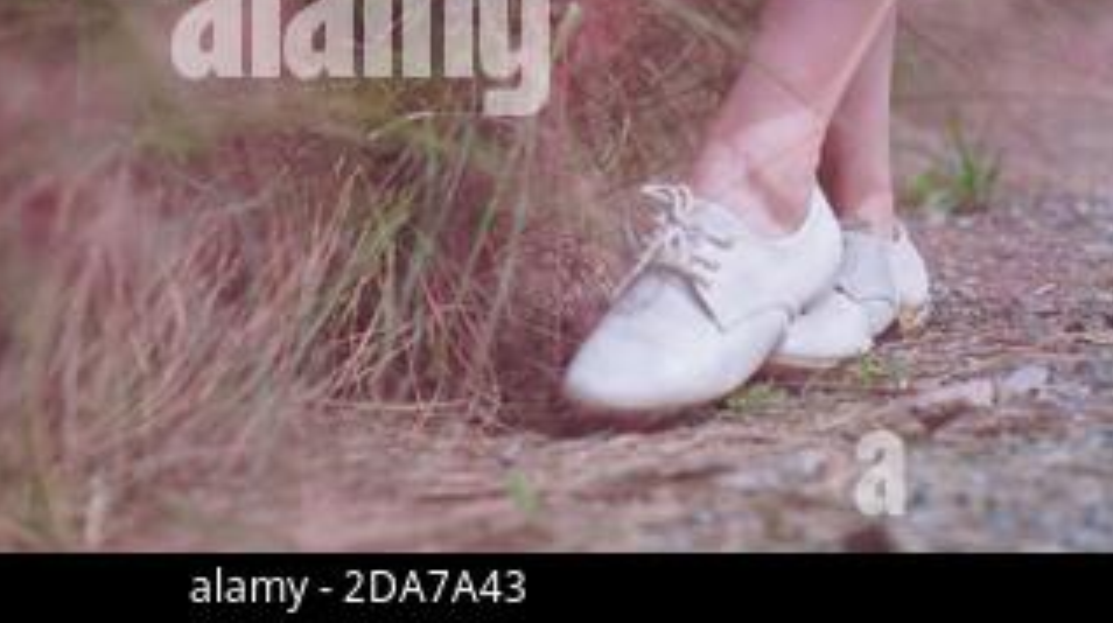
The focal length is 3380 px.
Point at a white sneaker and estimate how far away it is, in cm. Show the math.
Pixel: (701, 306)
Opposite edges: (575, 400), (827, 208)
Apparent size = sqrt((827 - 575)**2 + (400 - 208)**2) = 317 px
Actual size ~ 21.0 cm
Distance = focal length * actual size / apparent size = 3380 * 21.0 / 317 = 223.9 cm
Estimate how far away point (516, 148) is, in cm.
224.0
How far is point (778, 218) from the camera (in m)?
2.297
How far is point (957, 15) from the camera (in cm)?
275.0
